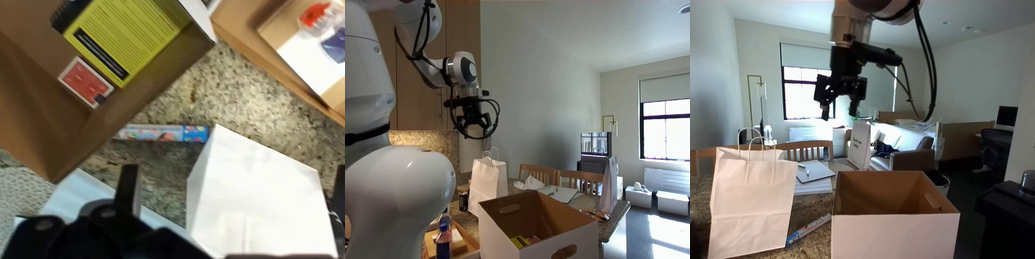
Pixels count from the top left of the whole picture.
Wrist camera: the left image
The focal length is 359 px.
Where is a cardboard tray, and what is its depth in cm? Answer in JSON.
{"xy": [278, 80], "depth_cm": 66.6}
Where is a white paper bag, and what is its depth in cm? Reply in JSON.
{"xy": [259, 193], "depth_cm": 58.2}
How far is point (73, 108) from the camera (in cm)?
70.3
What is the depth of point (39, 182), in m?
0.72
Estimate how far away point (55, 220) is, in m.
0.11
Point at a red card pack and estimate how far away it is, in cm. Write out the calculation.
Position in the image: (85, 82)
Edge pixels: (75, 95), (96, 71)
Apparent span = √((96 − 75)² + (95 − 71)²) = 32 px
Actual span ≈ 6.5 cm
Depth = focal length × actual span / apparent span = 359 × 6.5 / 32 = 72.9 cm
